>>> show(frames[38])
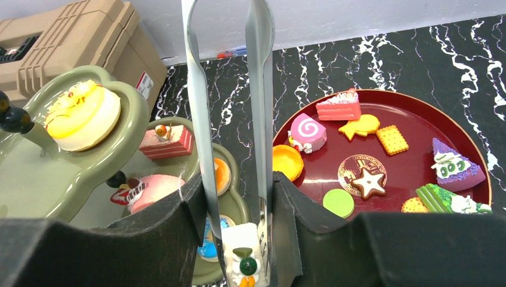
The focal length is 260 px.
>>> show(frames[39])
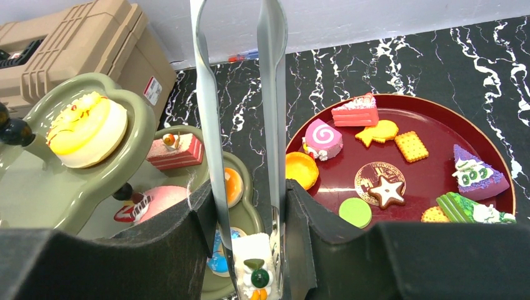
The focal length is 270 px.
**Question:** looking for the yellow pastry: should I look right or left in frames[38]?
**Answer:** left

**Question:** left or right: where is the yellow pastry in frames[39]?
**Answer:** left

